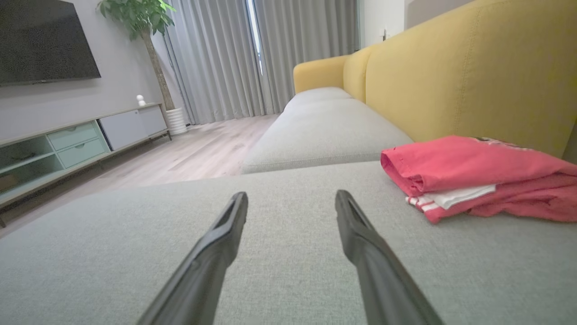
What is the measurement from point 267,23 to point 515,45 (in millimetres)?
3516

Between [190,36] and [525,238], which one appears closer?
[525,238]

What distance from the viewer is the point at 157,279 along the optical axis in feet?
0.802

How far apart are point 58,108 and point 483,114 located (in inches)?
117.67

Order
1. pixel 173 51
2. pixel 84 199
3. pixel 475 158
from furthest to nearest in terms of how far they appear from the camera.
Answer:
1. pixel 173 51
2. pixel 84 199
3. pixel 475 158

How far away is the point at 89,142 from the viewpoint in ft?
6.301

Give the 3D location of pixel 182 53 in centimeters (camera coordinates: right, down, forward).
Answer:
(-171.3, -204.4, 351.8)

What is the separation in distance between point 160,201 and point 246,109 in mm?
3623

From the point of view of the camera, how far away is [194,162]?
1.914 m

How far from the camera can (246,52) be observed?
3403 millimetres

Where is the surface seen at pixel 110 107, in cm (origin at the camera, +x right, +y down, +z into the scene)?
(-203.6, -83.8, 247.6)

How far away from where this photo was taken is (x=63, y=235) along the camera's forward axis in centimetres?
36.4

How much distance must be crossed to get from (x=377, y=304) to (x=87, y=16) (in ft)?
11.765

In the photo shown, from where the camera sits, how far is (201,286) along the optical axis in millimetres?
63

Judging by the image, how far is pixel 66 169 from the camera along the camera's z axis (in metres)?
1.713

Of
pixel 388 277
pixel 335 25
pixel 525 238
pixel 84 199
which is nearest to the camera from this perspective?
pixel 388 277

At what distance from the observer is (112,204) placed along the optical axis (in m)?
0.453

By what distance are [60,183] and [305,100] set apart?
7.635 ft

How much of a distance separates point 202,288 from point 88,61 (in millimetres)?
3183

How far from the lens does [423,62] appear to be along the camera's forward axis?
0.627 m

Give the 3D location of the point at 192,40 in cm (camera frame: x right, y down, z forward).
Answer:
(-150.4, -219.4, 341.8)

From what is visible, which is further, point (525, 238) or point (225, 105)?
point (225, 105)

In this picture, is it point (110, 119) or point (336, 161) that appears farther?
point (110, 119)
